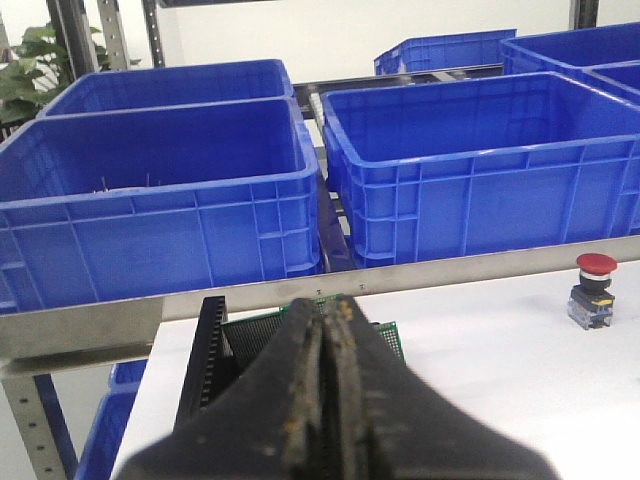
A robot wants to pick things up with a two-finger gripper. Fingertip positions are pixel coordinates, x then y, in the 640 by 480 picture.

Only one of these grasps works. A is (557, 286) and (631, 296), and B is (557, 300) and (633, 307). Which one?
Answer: A

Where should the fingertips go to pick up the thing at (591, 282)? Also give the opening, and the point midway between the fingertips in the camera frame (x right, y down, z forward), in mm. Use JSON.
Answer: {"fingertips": [[563, 280], [624, 291]], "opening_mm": 58, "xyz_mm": [296, 74, 536]}

